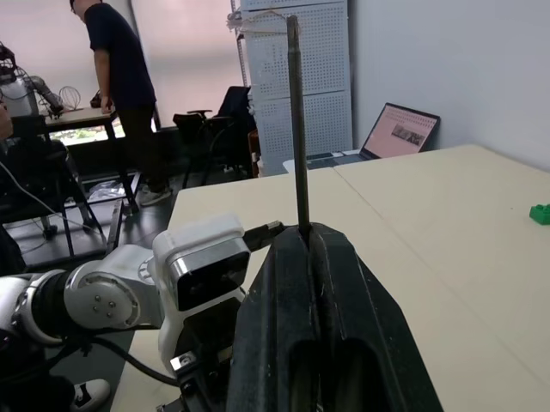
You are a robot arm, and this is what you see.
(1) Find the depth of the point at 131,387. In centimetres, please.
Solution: 33.4 cm
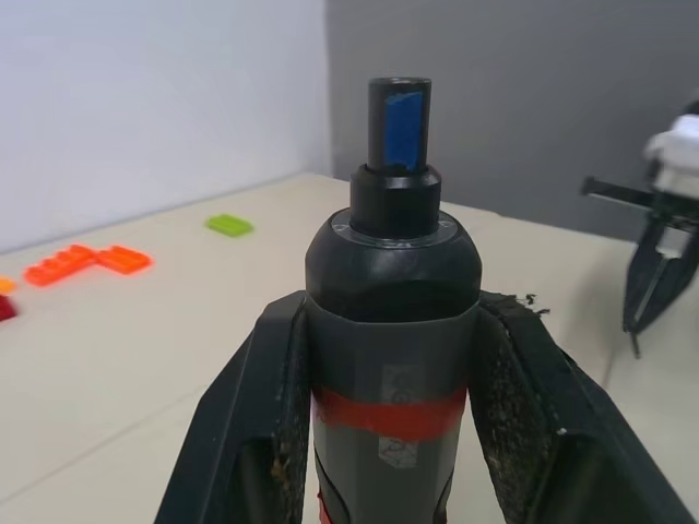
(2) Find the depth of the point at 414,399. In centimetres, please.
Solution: 7.8 cm
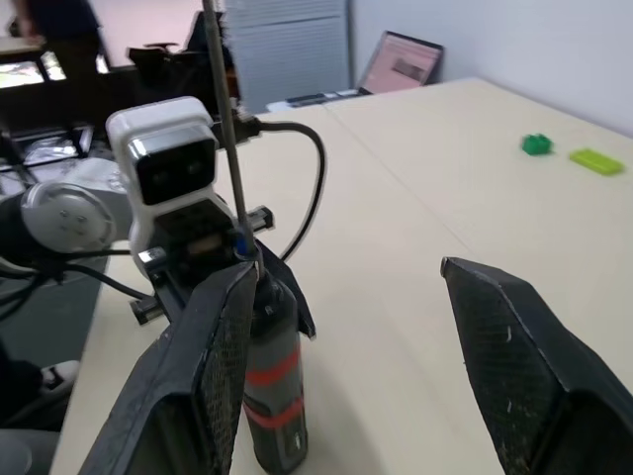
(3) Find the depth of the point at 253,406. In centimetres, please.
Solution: 19.6 cm
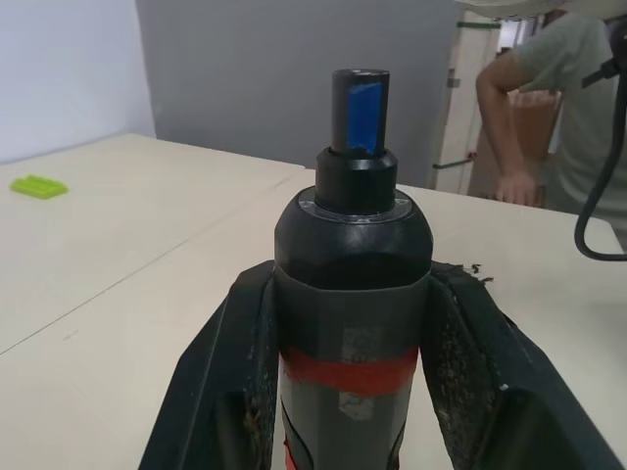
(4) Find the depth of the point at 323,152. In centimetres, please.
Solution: 7.5 cm
